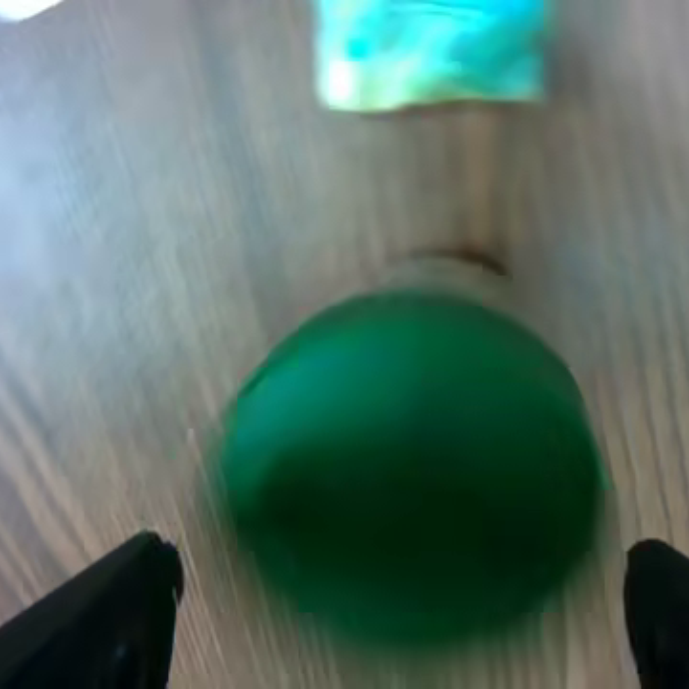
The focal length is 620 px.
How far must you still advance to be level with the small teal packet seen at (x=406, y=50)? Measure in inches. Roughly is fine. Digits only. 3
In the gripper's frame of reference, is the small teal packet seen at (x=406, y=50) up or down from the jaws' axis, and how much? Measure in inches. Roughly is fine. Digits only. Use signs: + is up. 3
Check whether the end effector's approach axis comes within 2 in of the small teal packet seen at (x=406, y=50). no
